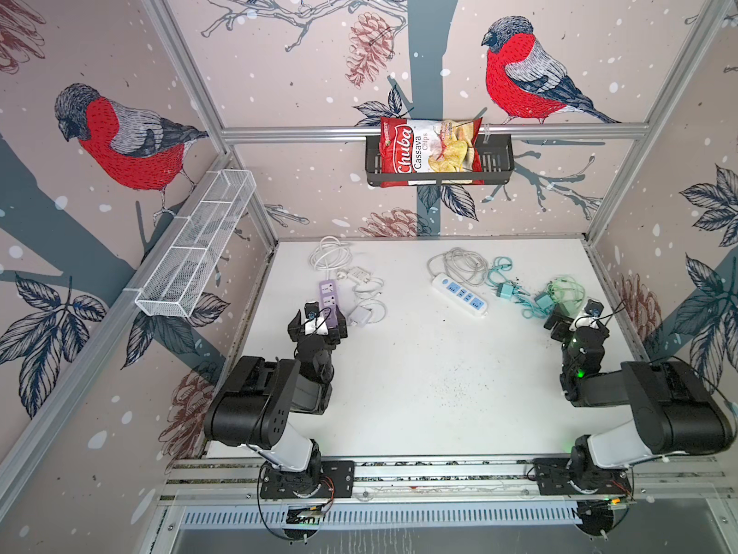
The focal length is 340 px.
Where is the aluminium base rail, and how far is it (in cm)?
(202, 496), 73.6 cm
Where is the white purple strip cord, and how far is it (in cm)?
(334, 255), 119.1 cm
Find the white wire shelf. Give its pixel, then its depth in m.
(176, 282), 0.721 m
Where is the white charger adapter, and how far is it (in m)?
(359, 273), 1.111 m
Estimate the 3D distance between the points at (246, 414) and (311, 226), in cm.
88.8
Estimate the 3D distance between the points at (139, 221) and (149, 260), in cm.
8.7
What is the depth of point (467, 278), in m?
1.13
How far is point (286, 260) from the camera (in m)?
1.19
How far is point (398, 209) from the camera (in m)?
1.21
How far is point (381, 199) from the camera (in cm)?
118.1
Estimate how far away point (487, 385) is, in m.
0.88
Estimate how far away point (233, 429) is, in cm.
44.7
